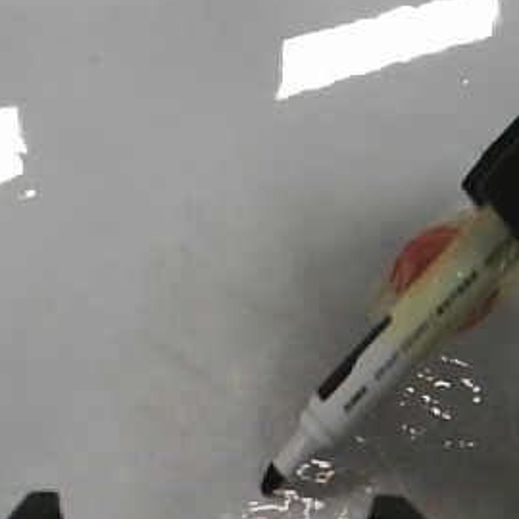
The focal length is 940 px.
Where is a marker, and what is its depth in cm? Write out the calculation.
Pixel: (462, 279)
Endpoints: (268, 493), (506, 227)
Apparent size = √((506 - 268)² + (493 - 227)²) = 357 px
Real size ≈ 9.6 cm
Distance = focal length · real size / apparent size = 940 · 9.6 / 357 = 25.3 cm
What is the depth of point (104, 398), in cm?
25.0
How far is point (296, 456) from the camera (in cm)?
26.8
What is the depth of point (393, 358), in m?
0.253
